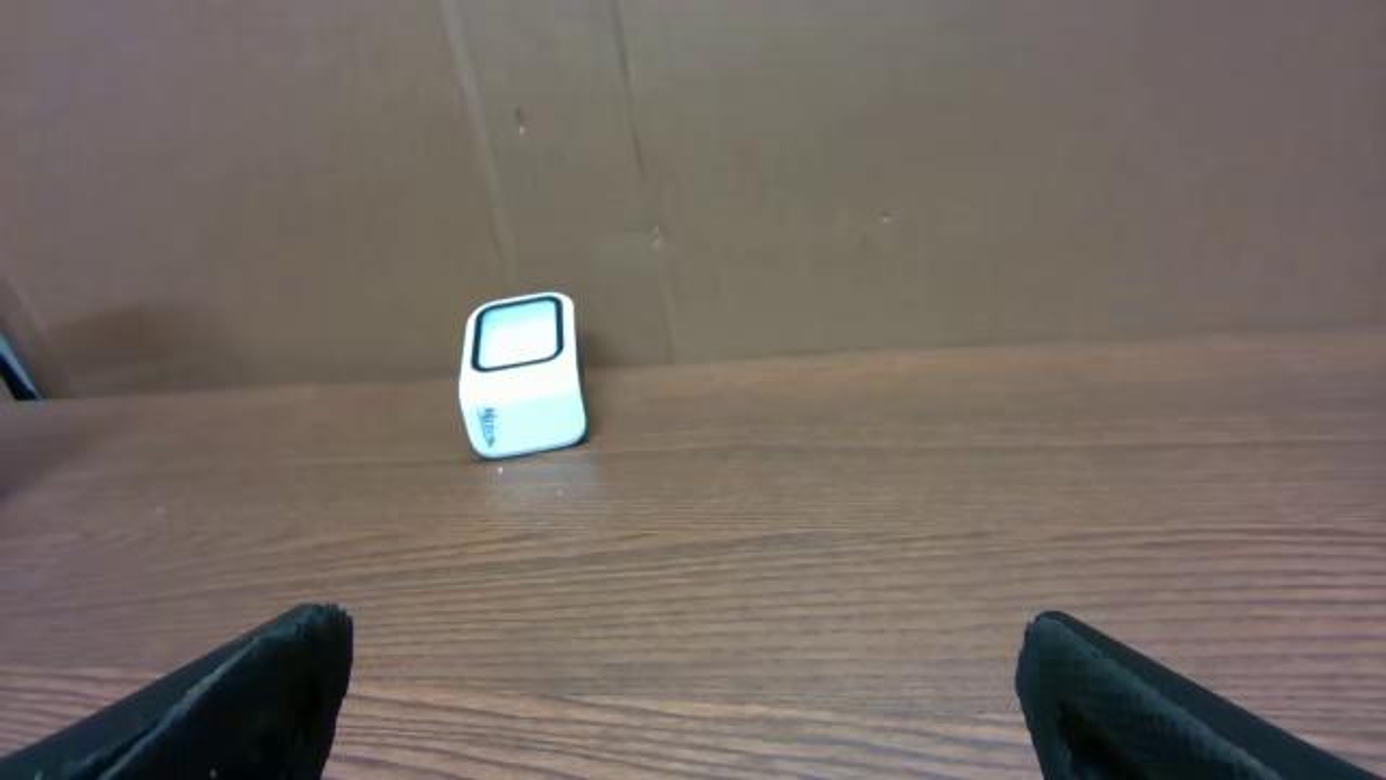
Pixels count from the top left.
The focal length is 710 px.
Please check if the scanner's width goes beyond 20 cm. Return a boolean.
false
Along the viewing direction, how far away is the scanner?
52 cm
